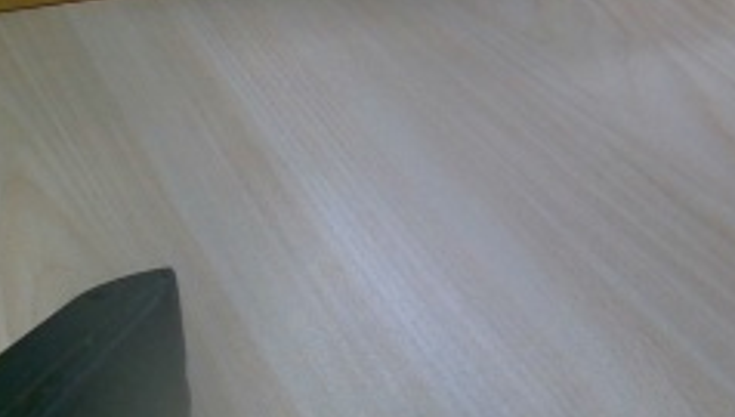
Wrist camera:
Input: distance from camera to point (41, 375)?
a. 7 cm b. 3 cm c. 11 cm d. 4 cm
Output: a
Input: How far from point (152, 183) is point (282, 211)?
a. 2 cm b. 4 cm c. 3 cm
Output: b
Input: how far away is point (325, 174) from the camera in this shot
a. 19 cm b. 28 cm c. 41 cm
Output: a
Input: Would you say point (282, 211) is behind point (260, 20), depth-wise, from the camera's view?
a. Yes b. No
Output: b
